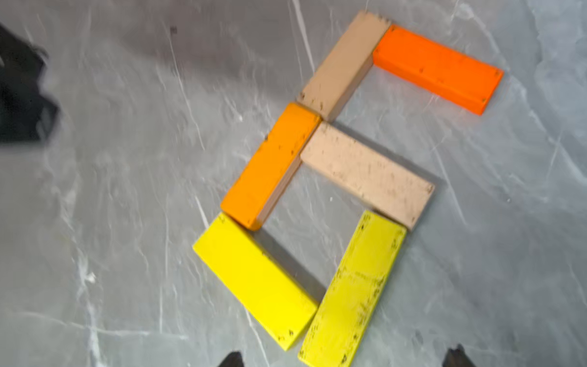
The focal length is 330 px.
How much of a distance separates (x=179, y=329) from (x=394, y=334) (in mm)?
140

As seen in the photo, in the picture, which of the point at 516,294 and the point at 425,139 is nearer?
the point at 516,294

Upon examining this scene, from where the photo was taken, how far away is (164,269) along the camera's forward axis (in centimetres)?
25.0

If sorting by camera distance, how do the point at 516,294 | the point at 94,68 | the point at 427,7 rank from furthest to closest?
the point at 94,68
the point at 427,7
the point at 516,294

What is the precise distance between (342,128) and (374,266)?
0.099 meters

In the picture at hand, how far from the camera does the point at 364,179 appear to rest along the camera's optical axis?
0.208 meters

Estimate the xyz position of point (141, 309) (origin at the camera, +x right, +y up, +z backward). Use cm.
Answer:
(-10.0, -8.0, -24.5)

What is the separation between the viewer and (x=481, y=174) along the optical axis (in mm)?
199

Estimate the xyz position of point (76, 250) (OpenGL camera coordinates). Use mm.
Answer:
(-159, -47, -278)

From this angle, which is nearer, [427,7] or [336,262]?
[336,262]

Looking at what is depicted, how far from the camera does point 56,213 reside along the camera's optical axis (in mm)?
296

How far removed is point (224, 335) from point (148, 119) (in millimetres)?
179

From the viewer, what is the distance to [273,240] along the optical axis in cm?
23.0

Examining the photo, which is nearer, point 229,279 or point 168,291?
point 229,279

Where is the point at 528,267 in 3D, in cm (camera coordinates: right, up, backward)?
(13.9, -4.6, -17.4)

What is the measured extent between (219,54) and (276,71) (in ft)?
0.192

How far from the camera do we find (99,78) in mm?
335

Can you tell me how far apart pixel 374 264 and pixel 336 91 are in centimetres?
11.8

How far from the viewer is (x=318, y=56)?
26.9 centimetres

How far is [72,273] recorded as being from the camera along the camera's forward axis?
27.2cm

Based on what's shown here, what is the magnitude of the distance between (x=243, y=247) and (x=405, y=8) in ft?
0.711

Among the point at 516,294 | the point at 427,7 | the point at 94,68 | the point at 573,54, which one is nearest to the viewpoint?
the point at 516,294

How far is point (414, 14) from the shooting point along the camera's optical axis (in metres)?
0.254
